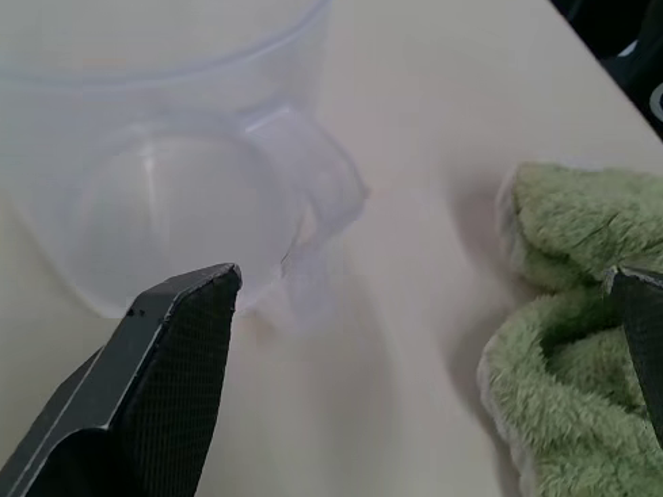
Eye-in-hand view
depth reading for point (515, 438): 15 cm
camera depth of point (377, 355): 17 cm
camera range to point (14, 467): 5 cm
